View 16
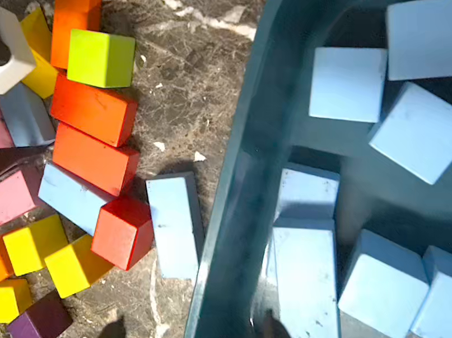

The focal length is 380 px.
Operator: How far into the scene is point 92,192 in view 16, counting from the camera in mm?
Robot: 253
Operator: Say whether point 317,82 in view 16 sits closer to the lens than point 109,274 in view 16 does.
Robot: Yep
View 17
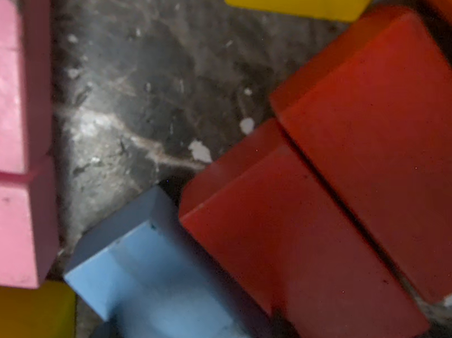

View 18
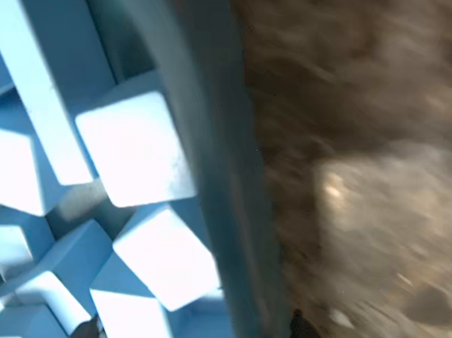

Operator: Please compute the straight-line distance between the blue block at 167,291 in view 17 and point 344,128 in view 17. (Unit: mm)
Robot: 54
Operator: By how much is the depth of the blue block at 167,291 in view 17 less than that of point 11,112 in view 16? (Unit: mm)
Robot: 167
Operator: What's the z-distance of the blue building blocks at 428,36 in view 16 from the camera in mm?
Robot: 159
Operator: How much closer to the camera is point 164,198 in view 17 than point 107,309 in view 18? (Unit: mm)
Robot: 41
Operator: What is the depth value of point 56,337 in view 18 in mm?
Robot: 144
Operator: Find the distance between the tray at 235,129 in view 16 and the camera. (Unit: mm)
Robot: 157
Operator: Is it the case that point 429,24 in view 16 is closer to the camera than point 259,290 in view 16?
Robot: Yep
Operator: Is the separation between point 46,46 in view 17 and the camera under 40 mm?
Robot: Nope
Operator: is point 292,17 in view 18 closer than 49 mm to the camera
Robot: Nope
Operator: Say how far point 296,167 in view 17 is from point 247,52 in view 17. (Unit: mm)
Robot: 26
